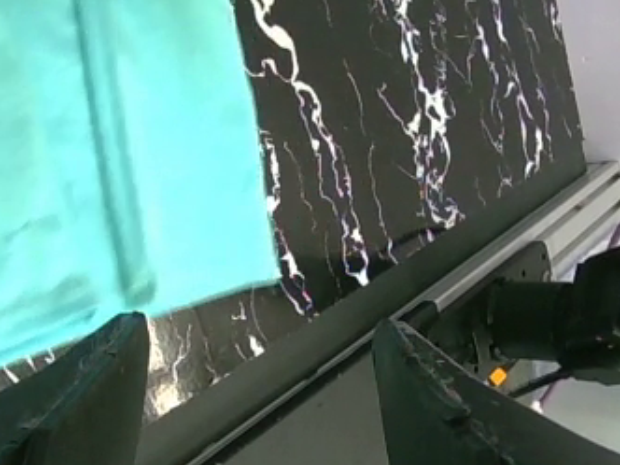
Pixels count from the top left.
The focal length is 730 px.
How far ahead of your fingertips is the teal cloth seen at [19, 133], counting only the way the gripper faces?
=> 6.4 in
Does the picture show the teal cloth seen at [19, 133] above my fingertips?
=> yes
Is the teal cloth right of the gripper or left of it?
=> left
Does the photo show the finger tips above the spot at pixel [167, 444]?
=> yes
